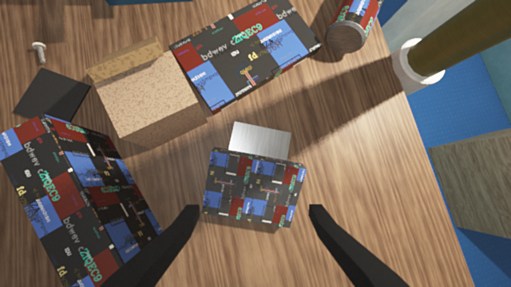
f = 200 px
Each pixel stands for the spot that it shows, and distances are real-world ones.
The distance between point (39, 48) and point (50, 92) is 7 cm.
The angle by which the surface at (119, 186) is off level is 90°.
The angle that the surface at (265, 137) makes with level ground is 0°.
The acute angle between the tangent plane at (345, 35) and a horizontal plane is 90°.
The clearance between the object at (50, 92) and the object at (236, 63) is 13 cm.
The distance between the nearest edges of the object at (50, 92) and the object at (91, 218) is 4 cm.
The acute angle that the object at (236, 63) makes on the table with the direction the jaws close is 34°.
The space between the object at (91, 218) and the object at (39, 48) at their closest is 15 cm.
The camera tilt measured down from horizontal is 79°.
